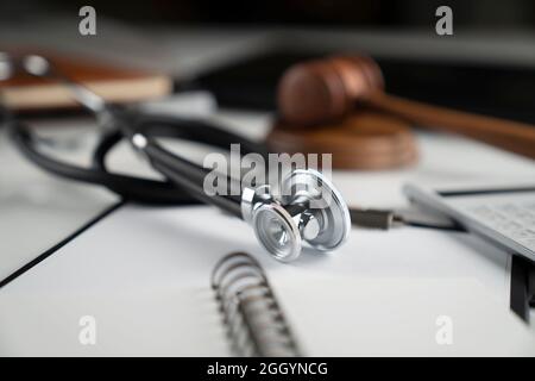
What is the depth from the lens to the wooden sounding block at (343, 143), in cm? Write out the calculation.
Edges: (266, 140), (416, 140)
Physical span across the line of sight: about 14.1 cm
Span in pixels = 416 - 266 = 150 px
Focal length: about 650 px
Depth = focal length * physical span / span in pixels = 650 * 14.1 / 150 = 61.1 cm
